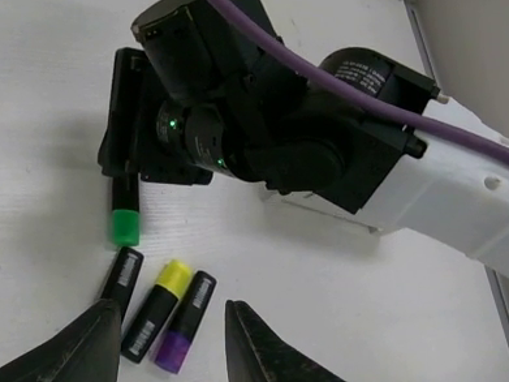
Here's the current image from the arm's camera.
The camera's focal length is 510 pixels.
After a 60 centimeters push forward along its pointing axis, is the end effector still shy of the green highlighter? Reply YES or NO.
NO

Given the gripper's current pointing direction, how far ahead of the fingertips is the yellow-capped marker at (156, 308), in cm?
17.8 centimeters along the approach axis.

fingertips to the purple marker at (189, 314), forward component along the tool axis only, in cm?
That'd be 18.1 centimeters.

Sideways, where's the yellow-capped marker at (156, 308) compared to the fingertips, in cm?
2.5 centimeters to the left or so.

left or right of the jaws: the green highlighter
Should be left.

